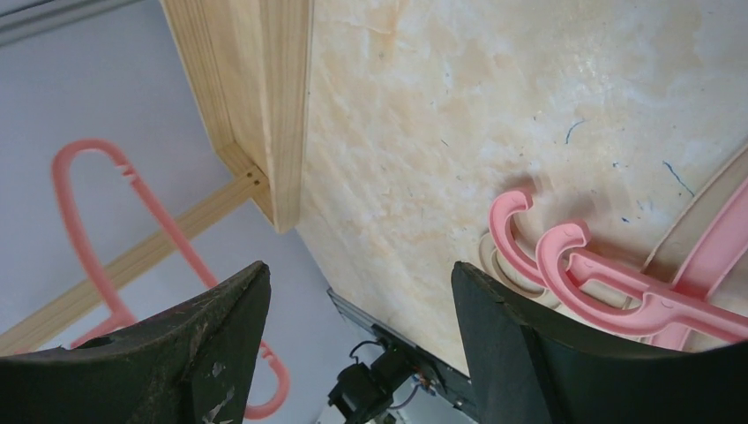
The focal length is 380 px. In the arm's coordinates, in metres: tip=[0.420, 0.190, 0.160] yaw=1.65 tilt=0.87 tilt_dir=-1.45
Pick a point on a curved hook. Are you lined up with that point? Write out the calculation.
Curved hook: pixel (666, 308)
Spot straight below the gripper: (564, 122)
Gap right in the picture ≈ 0.096 m
Gap up in the picture ≈ -0.055 m
Picture right, in the arm's axes = (cos(yaw), sin(yaw)) = (cos(1.65), sin(1.65)) = (-0.079, 0.997)
Picture up, in the arm's axes = (-sin(yaw), cos(yaw)) = (-0.997, -0.079)
Move = gap right × picture right + gap up × picture up = 0.096 × (-0.079, 0.997) + (-0.055) × (-0.997, -0.079) = (0.047, 0.100) m
New position = tip + move = (0.420, 0.190) + (0.047, 0.100) = (0.467, 0.290) m
Distance to move = √(0.047² + 0.100²) = 0.110 m
Lined up (within 0.02 m)? 0.110 ≥ 0.02, so no
